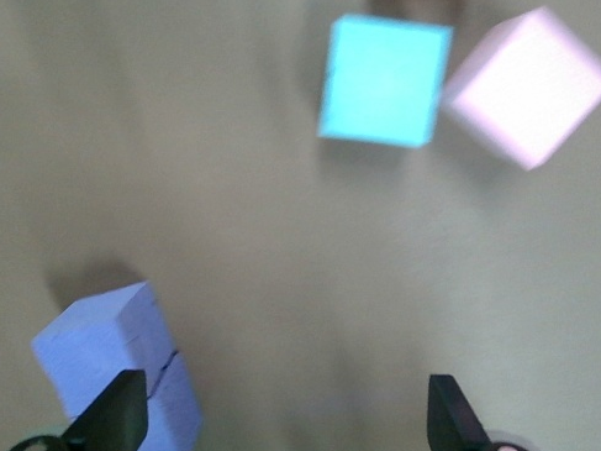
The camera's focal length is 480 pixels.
Measured at the fingertips, my distance to the light blue block at (386, 63) is 17.7cm.
In this image, the pink block at (532, 82) sits on the gripper's right.
Along where the gripper points, the separation between its tips and the pink block at (532, 82) is 9.9cm.
